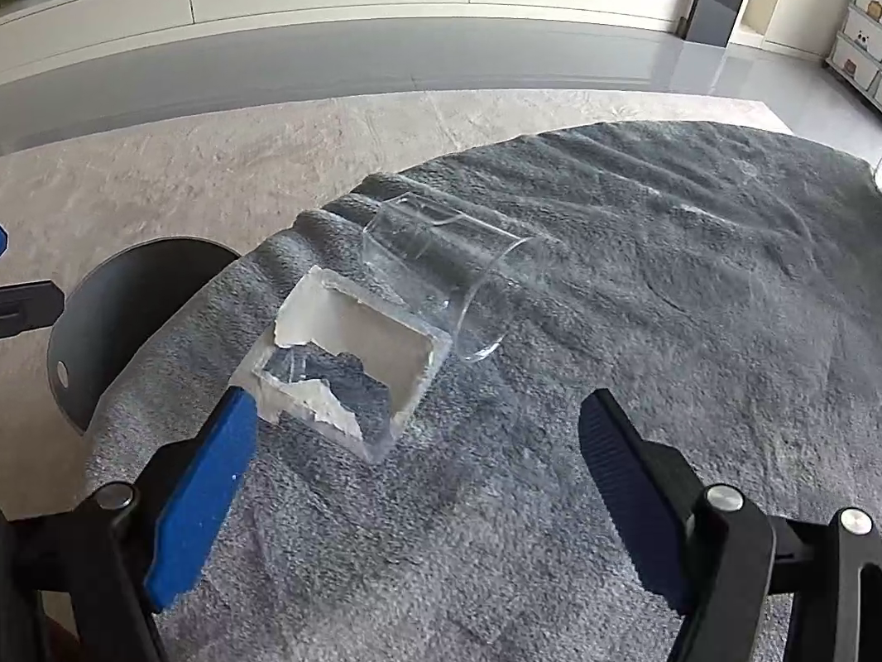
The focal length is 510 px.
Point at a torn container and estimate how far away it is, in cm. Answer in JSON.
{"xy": [344, 360], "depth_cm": 22.4}
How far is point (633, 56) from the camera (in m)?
1.49
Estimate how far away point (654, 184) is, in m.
0.36
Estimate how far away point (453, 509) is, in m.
0.20
